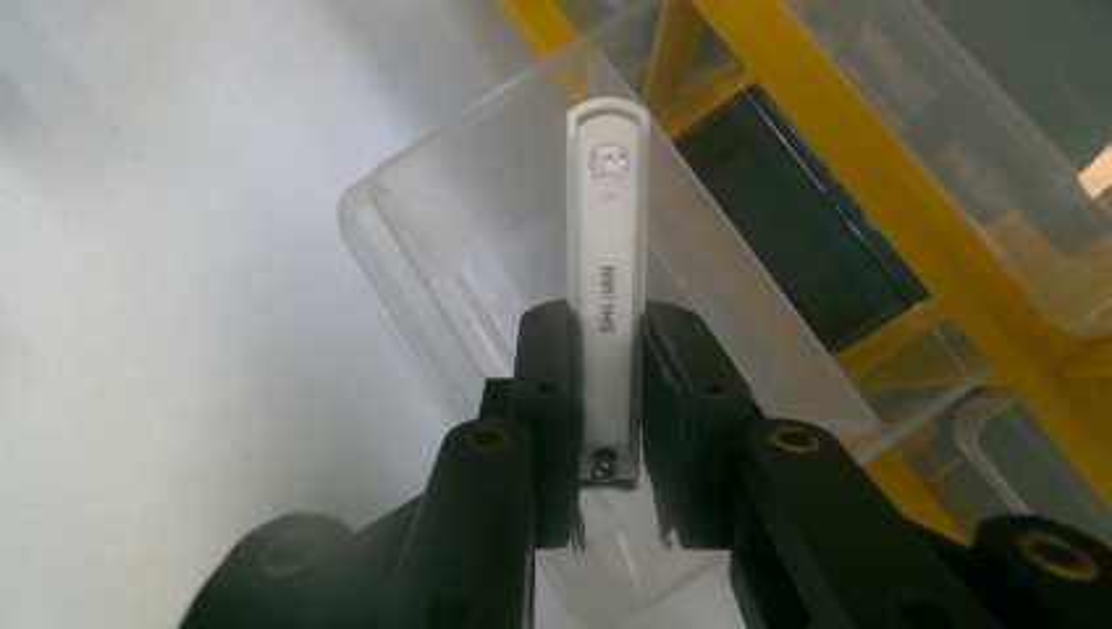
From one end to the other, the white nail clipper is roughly 6cm.
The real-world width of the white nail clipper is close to 1cm.
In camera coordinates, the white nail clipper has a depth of 8cm.
